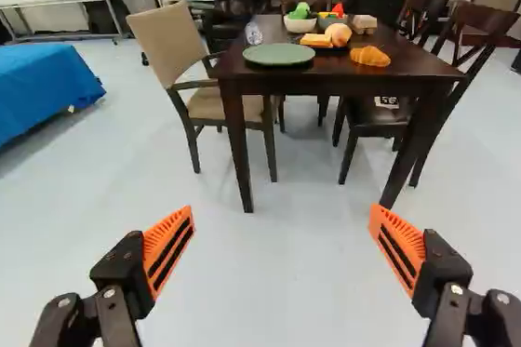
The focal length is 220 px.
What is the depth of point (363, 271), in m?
0.885
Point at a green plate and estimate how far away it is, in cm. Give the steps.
Pixel: (271, 53)
Endpoints: (243, 54), (314, 54)
Size in pixels = 314 - 243 = 71 px
True size ≈ 24.2 cm
Distance from the camera = focal length × true size / size in pixels = 220 × 24.2 / 71 = 75.0 cm
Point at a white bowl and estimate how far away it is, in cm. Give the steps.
Pixel: (296, 25)
Endpoints: (285, 23), (315, 26)
Size in pixels = √((315 - 285)² + (26 - 23)²) = 30 px
True size ≈ 13.8 cm
Distance from the camera = focal length × true size / size in pixels = 220 × 13.8 / 30 = 101.2 cm
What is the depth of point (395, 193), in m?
0.964
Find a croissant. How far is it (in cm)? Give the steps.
Pixel: (368, 55)
Endpoints: (350, 53), (388, 57)
Size in pixels = √((388 - 350)² + (57 - 53)²) = 38 px
True size ≈ 12.2 cm
Distance from the camera = focal length × true size / size in pixels = 220 × 12.2 / 38 = 70.6 cm
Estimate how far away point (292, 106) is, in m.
1.916
